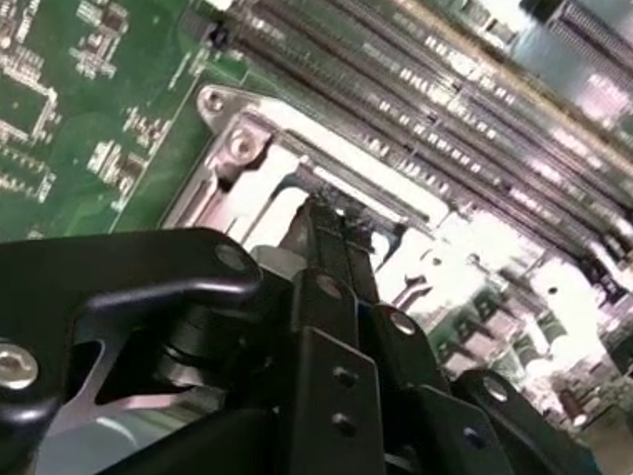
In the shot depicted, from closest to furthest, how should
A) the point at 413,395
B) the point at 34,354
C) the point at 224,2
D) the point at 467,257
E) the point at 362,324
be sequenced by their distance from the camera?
the point at 34,354
the point at 413,395
the point at 362,324
the point at 224,2
the point at 467,257

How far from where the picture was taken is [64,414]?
3.41 inches

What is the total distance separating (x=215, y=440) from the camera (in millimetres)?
78

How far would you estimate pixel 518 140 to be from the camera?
0.630 ft

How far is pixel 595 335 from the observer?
233mm

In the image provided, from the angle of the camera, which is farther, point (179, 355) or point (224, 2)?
point (224, 2)

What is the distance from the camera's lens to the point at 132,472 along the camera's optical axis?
2.68 inches

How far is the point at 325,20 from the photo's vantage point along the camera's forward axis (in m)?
0.17

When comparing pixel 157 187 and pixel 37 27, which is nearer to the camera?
pixel 37 27

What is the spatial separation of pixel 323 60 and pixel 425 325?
9.7cm

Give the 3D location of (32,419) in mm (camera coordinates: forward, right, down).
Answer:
(66, -30, 19)

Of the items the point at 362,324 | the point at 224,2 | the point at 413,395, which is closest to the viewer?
the point at 413,395

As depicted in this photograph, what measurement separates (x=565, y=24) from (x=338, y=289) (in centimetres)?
9.6

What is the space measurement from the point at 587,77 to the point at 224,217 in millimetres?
106

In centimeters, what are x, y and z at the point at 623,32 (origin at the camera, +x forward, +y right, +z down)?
(18.1, 8.0, -5.3)

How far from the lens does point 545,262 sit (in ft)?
0.71

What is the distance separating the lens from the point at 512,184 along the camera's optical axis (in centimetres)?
19.9

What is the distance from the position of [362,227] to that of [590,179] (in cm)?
8.2

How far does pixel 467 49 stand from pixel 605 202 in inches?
2.56

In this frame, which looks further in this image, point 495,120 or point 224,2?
point 495,120

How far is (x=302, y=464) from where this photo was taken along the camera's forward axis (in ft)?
0.23

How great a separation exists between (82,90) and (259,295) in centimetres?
9.6

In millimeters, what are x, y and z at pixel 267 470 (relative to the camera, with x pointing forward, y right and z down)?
(76, -6, 28)
